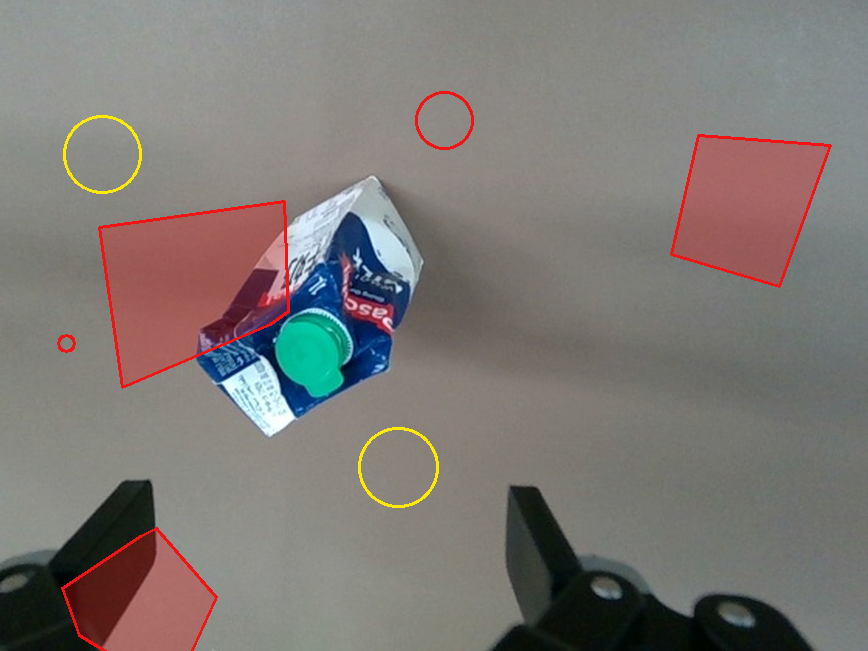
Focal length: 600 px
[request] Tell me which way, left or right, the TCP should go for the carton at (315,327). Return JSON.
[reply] {"result": "left"}
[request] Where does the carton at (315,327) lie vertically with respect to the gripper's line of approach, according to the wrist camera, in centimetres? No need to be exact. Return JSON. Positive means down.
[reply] {"down_cm": -3}
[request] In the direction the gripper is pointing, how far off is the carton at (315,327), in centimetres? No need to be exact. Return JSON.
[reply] {"result_cm": 10}
